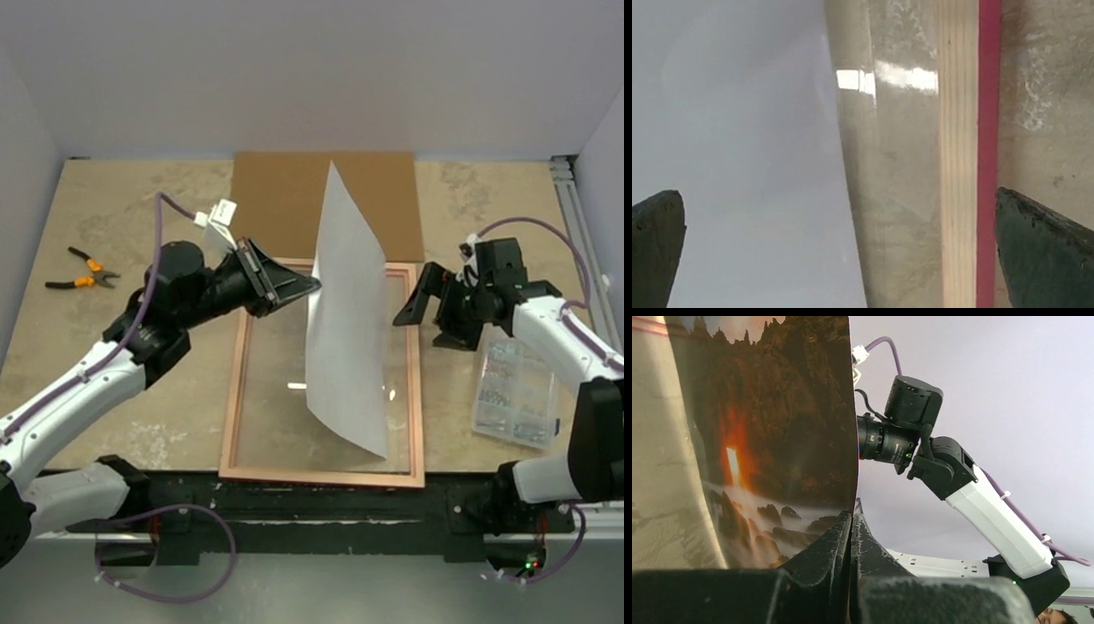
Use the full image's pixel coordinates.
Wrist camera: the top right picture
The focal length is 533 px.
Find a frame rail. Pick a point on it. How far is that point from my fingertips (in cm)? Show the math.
Where the fingertips would meet: at (836, 204), depth: about 14.8 cm
Frame rail: at (957, 54), depth: about 19.0 cm
Ahead = object depth - fingertip depth = 19.0 - 14.8 = 4.2 cm
Right of the fingertips: about 4.3 cm
Down from the fingertips: about -4.6 cm
Distance = sqrt(ahead^2 + right^2 + down^2) = sqrt(4.2^2 + 4.3^2 + (-4.6)^2) = 7.6 cm
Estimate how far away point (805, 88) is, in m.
0.243
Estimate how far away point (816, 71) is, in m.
0.236
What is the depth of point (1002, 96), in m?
0.190
